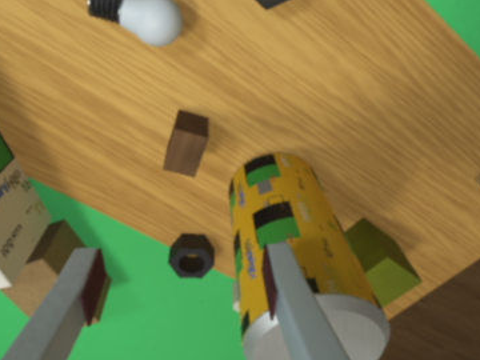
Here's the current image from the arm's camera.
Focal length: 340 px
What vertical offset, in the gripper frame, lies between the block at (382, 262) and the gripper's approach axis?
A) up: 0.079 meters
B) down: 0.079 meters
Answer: B
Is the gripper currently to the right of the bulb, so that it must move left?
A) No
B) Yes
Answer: B
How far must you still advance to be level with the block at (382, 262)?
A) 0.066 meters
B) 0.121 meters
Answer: A
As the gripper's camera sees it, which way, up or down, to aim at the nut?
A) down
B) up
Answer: A
